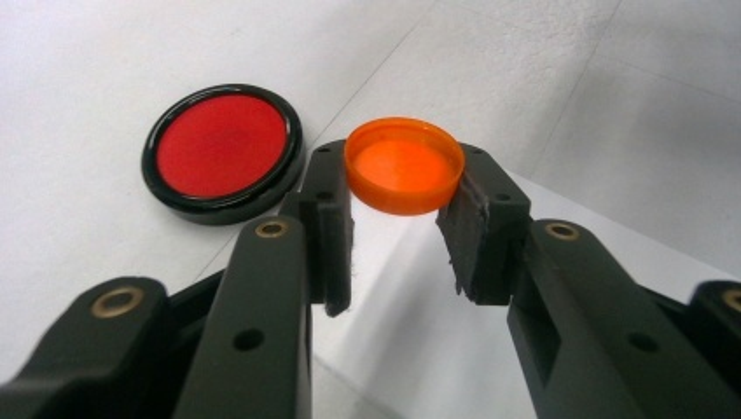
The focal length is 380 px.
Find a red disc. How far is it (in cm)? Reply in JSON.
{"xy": [222, 144], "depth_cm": 16.3}
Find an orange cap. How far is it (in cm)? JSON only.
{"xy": [404, 161], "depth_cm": 8.3}
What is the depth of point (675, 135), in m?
0.174
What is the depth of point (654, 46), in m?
0.204
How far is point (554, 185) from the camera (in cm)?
16.3
